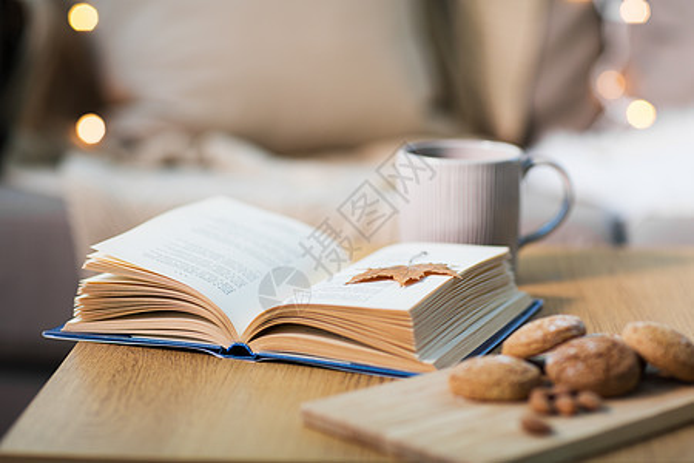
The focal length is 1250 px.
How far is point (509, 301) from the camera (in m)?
0.79
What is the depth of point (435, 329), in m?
0.71
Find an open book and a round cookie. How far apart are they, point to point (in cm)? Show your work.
Open book: pixel (290, 295), depth: about 75.8 cm
Round cookie: pixel (494, 378), depth: about 64.2 cm
Difference across the image: about 11.6 cm
Depth difference = 75.8 - 64.2 = 11.6 cm
Total distance = sqrt(difference across the image^2 + depth difference^2) = sqrt(11.6^2 + 11.6^2) = 16.4 cm
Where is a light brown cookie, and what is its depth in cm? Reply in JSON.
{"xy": [594, 364], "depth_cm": 64.8}
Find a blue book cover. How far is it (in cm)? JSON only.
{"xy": [298, 360], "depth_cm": 71.4}
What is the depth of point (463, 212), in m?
0.84
